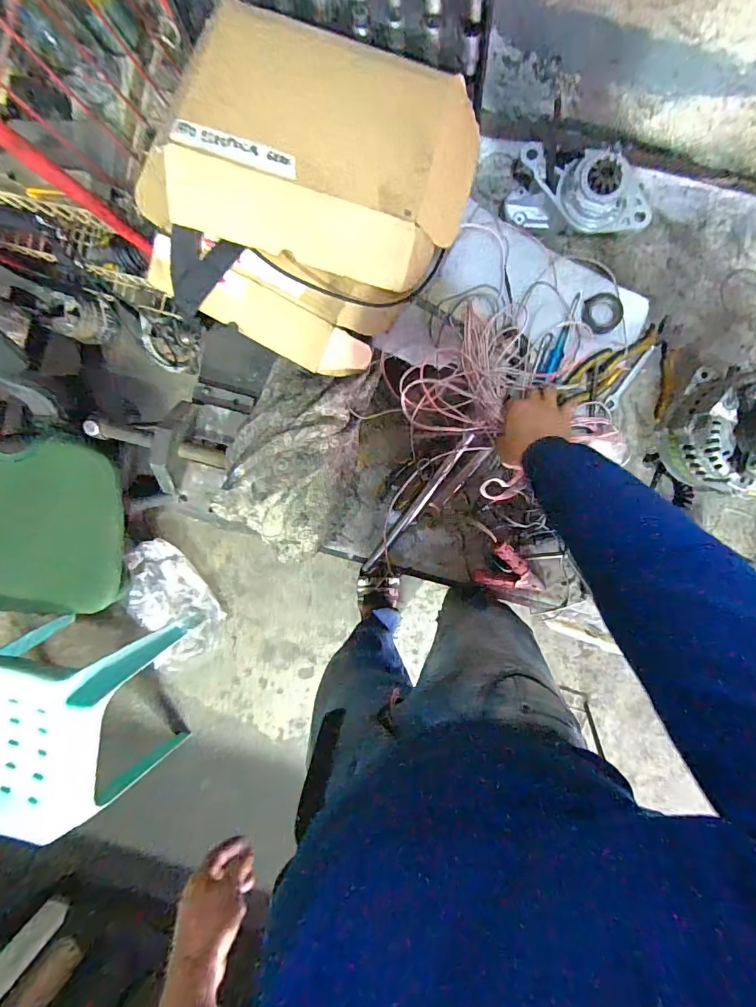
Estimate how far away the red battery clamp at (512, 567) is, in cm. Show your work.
Edges: (472, 579), (539, 579)
Physical size parallel to the image plane ≈ 10.5 cm
Size in pixels = 539 − 472 = 67 px
Focal length ≈ 450 px
Depth = focal length × physical size ÷ size in pixels = 450 × 10.5 ÷ 67 = 70.5 cm
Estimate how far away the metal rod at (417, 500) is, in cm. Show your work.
Edges: (474, 434), (361, 572)
Physical size parallel to the image plane ≈ 28.5 cm
Size in pixels = √((474 − 361)² + (572 − 434)²) = 178 px
Depth = focal length × physical size ÷ size in pixels = 450 × 28.5 ÷ 178 = 72.1 cm
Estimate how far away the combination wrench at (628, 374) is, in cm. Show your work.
Edges: (658, 343), (610, 408)
Physical size parallel to the image plane ≈ 12.4 cm
Size in pixels = √((658 − 610)² + (408 − 343)²) = 81 px
Depth = focal length × physical size ÷ size in pixels = 450 × 12.4 ÷ 81 = 68.9 cm
